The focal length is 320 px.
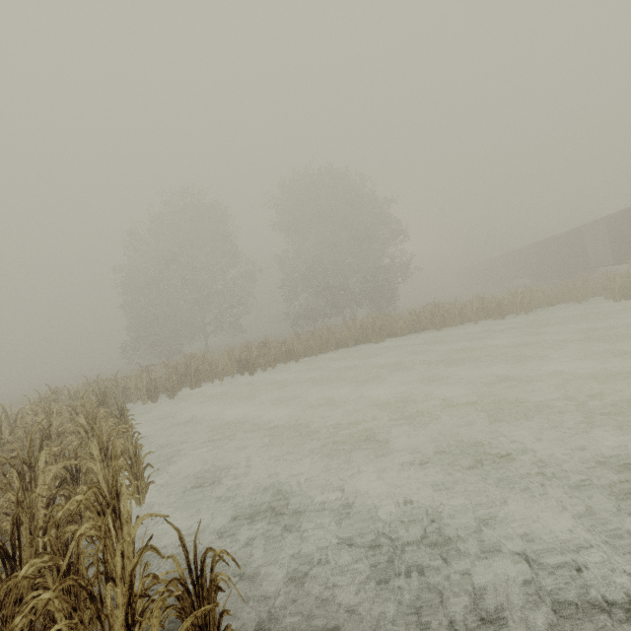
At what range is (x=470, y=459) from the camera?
5562 millimetres

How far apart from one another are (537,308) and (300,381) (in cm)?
1817

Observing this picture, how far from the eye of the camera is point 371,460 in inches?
243

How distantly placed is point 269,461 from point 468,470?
13.0 feet

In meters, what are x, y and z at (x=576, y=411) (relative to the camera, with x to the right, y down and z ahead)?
(5.56, 2.05, 6.73)

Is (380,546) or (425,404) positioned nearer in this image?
(380,546)

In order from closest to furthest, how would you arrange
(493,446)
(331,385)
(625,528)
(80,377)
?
(625,528) < (493,446) < (331,385) < (80,377)

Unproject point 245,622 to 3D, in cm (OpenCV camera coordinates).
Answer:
(-71, 310, 318)

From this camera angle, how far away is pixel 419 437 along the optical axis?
270 inches

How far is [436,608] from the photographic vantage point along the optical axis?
2.99 m

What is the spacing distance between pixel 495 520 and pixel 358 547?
178cm

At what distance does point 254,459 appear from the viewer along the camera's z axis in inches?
281

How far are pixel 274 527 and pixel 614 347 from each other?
13.0m

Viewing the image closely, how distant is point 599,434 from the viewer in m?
5.64

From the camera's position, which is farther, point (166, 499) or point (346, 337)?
point (346, 337)

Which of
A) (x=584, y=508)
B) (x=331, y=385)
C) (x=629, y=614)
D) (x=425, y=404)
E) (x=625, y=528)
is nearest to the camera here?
(x=629, y=614)

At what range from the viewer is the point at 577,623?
105 inches

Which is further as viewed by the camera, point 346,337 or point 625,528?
point 346,337

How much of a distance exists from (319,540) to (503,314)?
20.3 meters

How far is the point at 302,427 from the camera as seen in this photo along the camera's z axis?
8.82m

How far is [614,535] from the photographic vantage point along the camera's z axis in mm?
3459

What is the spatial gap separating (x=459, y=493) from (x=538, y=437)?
243 centimetres
